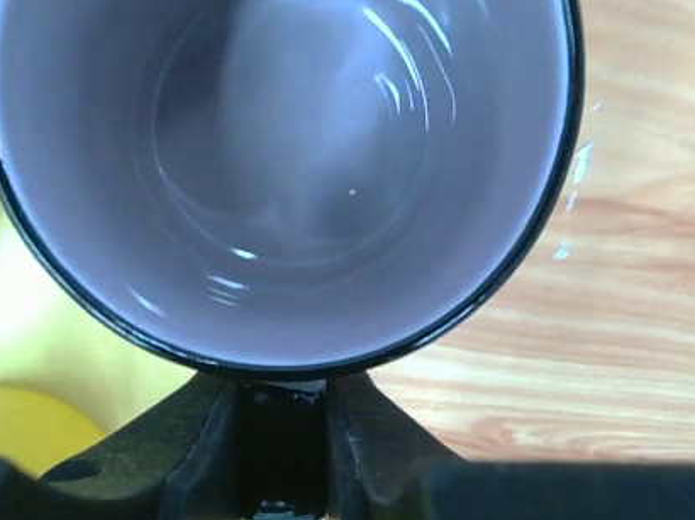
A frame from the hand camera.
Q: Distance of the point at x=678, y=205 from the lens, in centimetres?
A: ~23.8 centimetres
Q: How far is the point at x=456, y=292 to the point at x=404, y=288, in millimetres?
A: ~13 millimetres
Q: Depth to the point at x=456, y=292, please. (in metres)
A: ~0.102 metres
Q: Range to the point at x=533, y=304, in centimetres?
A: ~23.9 centimetres
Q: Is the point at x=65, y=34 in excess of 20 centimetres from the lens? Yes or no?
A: No
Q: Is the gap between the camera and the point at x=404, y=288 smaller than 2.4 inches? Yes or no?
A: No
